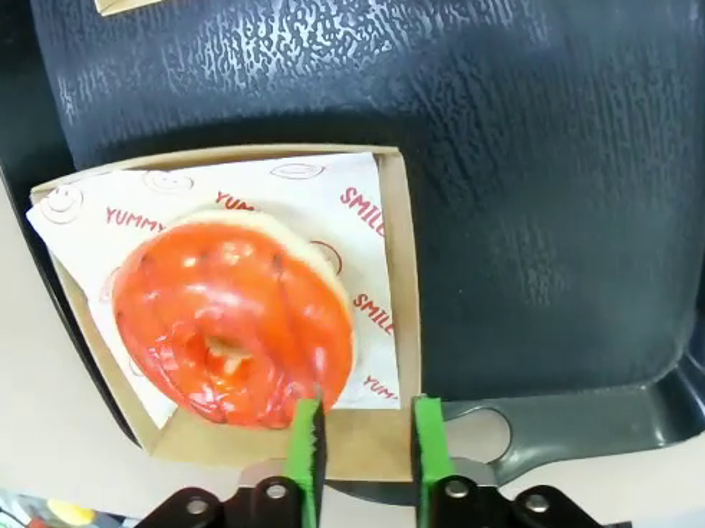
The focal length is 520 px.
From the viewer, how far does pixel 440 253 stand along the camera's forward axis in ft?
0.624

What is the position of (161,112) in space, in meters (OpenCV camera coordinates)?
(-0.069, -0.055, 0.175)

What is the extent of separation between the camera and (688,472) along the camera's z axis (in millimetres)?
242

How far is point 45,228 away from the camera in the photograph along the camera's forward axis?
16.3 centimetres

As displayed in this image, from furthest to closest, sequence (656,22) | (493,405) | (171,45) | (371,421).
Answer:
(493,405) > (371,421) > (171,45) > (656,22)

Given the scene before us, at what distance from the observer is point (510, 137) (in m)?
0.165

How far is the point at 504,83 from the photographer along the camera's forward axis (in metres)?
0.157

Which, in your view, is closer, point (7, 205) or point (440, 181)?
point (440, 181)

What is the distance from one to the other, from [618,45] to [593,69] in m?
0.012

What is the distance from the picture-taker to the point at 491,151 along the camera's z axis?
0.553ft

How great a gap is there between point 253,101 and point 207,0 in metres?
0.039

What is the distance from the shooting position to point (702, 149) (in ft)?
0.508

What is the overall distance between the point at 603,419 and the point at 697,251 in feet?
0.282

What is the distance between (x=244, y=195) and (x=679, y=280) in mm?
168

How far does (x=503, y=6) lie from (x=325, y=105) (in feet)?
0.218

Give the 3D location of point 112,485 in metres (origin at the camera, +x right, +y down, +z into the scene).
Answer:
(-0.167, 0.151, 0.311)

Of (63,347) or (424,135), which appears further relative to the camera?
(63,347)

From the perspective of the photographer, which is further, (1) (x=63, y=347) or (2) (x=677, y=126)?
(1) (x=63, y=347)

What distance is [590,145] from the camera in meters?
0.162

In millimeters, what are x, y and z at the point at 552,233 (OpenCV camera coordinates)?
(72, -12, 180)

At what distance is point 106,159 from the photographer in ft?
0.615

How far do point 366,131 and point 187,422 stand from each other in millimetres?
156

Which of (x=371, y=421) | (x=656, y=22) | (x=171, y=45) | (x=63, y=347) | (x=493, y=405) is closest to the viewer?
(x=656, y=22)
